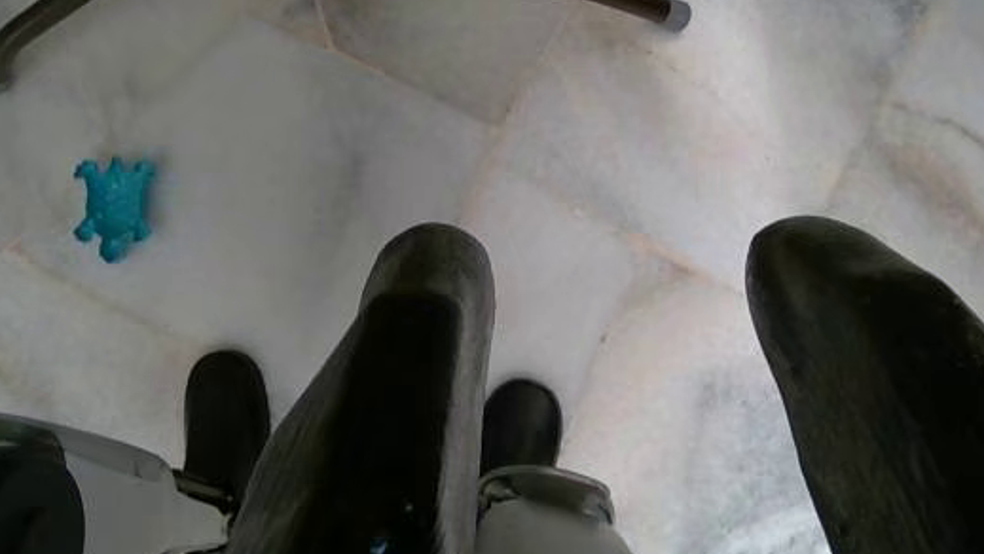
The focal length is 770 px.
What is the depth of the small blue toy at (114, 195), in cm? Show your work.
True size ≈ 9.0 cm
Edges: (114, 158), (114, 262)
Size in the image = 262 - 158 = 104 px
Depth = focal length × true size / size in the image = 770 × 9.0 / 104 = 66.6 cm
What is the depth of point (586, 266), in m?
0.644
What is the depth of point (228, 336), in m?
0.649
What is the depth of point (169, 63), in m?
0.681
